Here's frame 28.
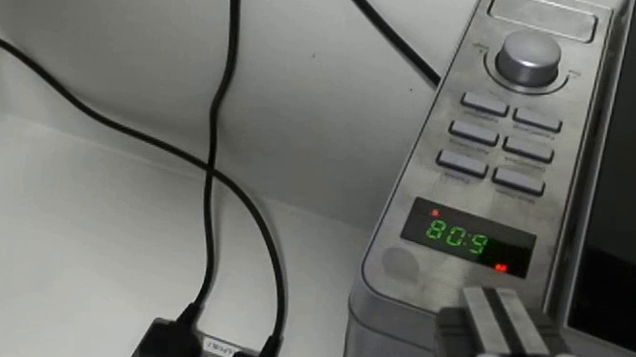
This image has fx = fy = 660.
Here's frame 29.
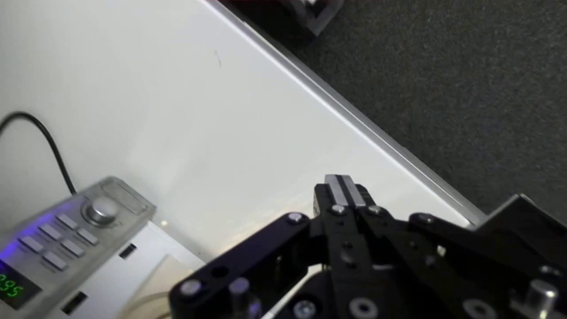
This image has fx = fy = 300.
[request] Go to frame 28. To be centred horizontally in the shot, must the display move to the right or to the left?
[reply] left
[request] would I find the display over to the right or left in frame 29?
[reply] left
